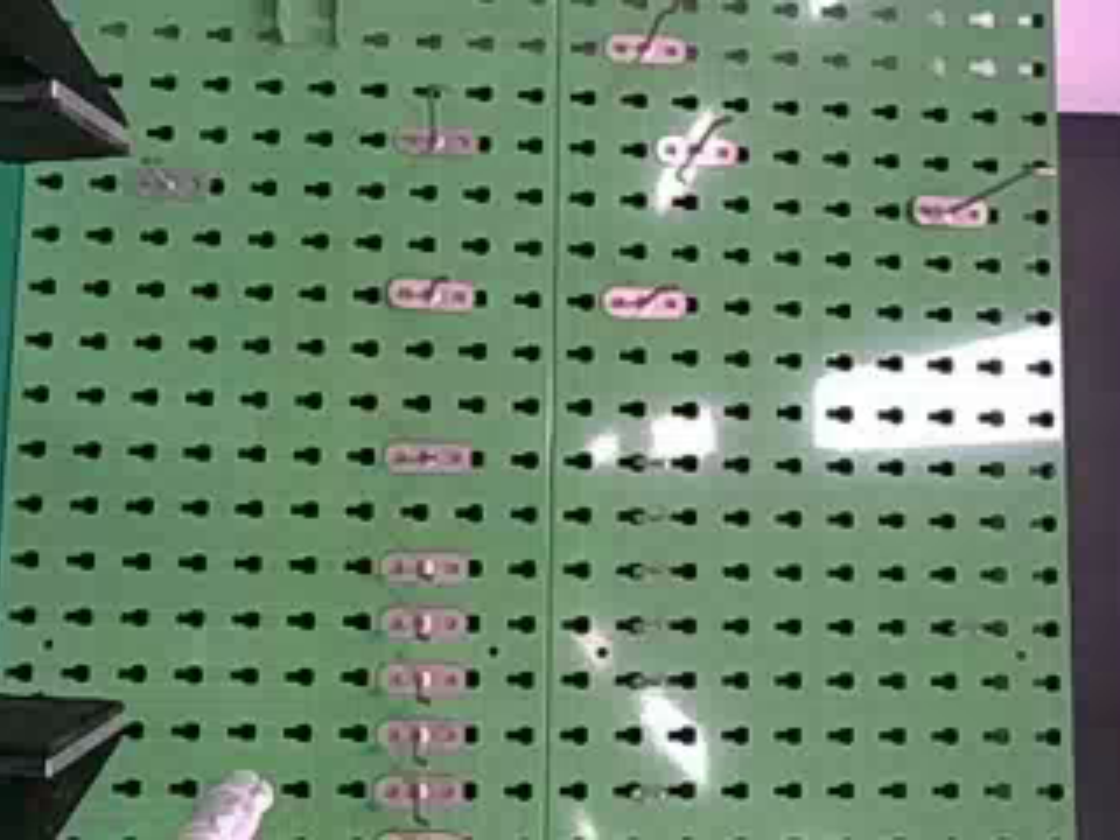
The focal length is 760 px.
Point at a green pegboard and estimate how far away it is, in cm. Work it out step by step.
Location: (750, 516)
Endpoints: (12, 420), (1058, 420)
Apparent span = 1058 - 12 = 1046 px
Real span ≈ 99.3 cm
Distance = focal length * real span / apparent span = 760 * 99.3 / 1046 = 72.1 cm
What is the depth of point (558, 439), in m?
0.704
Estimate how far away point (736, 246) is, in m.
0.723
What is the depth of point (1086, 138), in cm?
82.4
